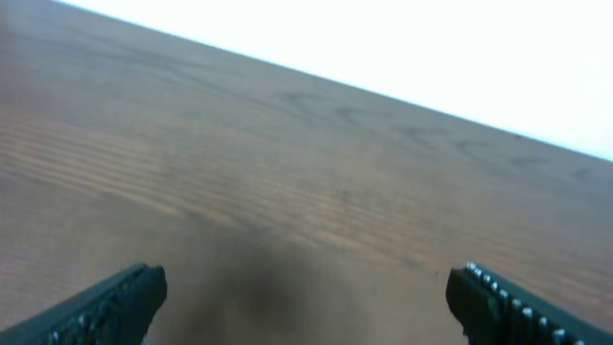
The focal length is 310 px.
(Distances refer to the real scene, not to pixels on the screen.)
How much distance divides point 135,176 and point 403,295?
0.961 ft

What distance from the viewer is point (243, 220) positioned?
1.026ft

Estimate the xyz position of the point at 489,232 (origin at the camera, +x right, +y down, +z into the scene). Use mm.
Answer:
(231, 76, 393)

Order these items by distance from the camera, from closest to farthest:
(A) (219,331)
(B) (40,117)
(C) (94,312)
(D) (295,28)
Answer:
(C) (94,312) → (A) (219,331) → (B) (40,117) → (D) (295,28)

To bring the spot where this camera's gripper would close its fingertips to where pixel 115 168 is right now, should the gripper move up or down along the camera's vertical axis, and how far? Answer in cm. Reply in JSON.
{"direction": "up", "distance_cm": 3.8}

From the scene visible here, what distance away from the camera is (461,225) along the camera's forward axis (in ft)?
1.277

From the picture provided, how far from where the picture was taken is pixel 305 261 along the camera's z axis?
11.78 inches

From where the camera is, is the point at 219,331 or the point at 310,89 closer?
the point at 219,331

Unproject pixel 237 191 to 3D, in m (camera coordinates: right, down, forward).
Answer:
(-0.077, 0.020, 0.337)

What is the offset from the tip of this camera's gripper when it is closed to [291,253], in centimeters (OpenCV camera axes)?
(-1.5, 4.4, 20.6)

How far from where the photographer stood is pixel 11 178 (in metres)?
0.281

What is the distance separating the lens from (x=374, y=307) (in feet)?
0.932

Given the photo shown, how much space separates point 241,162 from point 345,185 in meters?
0.128

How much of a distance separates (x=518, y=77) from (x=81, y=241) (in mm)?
658

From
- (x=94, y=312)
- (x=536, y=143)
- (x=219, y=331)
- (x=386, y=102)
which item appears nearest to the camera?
(x=94, y=312)

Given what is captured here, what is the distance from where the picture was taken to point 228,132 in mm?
400

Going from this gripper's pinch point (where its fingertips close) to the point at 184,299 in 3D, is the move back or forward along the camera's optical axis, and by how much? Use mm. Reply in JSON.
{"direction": "forward", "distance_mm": 152}

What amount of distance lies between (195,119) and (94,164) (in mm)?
129

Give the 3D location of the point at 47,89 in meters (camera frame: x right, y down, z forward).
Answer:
(-0.314, -0.100, 0.370)

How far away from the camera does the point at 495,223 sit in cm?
40.8

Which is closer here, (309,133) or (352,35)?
(309,133)

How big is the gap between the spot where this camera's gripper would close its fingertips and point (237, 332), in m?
0.180

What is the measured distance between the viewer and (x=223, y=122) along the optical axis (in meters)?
0.410

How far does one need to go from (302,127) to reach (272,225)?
17.6 cm

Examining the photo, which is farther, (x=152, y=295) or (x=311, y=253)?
(x=311, y=253)

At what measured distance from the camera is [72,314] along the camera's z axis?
64 mm

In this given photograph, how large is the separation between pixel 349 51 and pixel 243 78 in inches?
7.26
